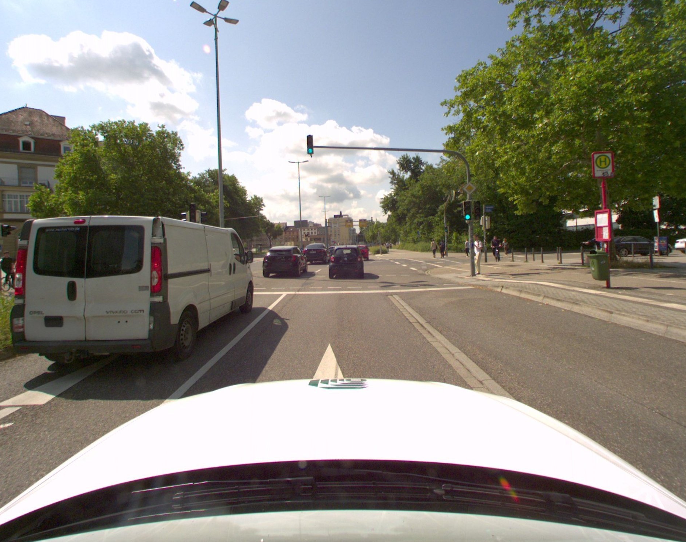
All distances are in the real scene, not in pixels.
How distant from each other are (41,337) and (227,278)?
123 inches

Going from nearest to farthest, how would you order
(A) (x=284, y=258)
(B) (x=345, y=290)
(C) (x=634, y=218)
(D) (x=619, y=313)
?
(D) (x=619, y=313)
(B) (x=345, y=290)
(A) (x=284, y=258)
(C) (x=634, y=218)

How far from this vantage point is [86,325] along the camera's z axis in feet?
12.7

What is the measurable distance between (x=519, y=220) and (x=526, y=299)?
32919 millimetres

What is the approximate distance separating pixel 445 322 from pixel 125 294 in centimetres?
525

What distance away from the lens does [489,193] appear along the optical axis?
36.6 m

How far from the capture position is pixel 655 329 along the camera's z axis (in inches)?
215

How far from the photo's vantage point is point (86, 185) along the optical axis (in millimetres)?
33679

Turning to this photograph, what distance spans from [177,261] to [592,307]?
7160 millimetres

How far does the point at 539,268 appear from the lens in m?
16.1

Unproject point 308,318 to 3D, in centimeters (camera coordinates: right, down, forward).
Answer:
(-74, 98, 763)

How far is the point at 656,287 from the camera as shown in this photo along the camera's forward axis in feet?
27.1

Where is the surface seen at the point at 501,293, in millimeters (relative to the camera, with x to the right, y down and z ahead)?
(4326, 591, 9906)

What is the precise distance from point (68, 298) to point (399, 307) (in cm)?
670

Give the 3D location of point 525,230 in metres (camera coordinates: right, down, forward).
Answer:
(19.77, -4.44, 38.92)

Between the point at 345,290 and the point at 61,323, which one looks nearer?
the point at 61,323

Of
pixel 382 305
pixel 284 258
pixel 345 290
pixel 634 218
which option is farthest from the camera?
pixel 634 218

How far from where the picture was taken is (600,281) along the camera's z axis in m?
9.83

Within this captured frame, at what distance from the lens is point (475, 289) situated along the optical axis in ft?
36.6

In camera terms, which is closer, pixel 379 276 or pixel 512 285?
pixel 512 285

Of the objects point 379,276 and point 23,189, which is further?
point 23,189

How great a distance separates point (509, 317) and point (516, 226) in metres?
36.2

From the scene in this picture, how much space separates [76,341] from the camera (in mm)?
3845
